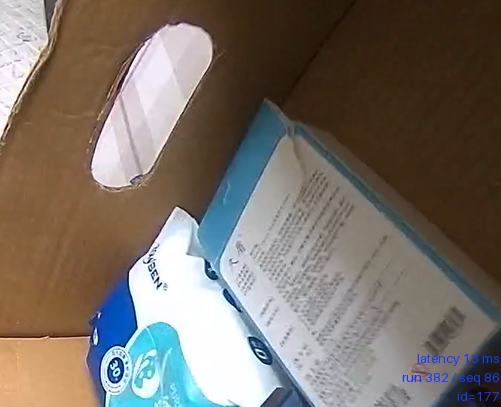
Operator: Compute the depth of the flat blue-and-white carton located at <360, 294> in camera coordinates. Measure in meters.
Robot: approx. 0.154 metres
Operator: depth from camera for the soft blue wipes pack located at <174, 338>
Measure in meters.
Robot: approx. 0.192 metres
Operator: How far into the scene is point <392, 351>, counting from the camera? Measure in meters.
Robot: approx. 0.143 metres
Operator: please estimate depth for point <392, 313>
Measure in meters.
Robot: approx. 0.145 metres
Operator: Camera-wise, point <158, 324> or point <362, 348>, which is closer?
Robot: point <362, 348>
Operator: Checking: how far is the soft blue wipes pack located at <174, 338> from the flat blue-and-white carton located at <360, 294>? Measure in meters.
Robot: approx. 0.073 metres
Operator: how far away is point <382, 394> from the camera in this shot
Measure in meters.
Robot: approx. 0.143 metres
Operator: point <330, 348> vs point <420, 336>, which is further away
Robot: point <330, 348>
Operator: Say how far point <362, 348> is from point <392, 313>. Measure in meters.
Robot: approx. 0.015 metres
